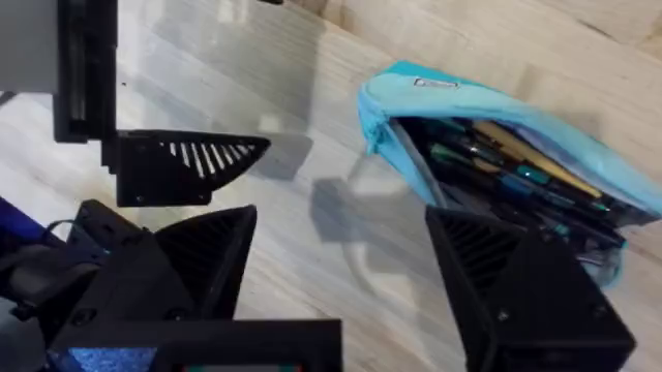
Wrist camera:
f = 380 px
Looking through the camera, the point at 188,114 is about 39.0 centimeters away.
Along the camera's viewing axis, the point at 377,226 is 35.9 centimeters out.
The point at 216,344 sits 10.1 centimeters from the camera.
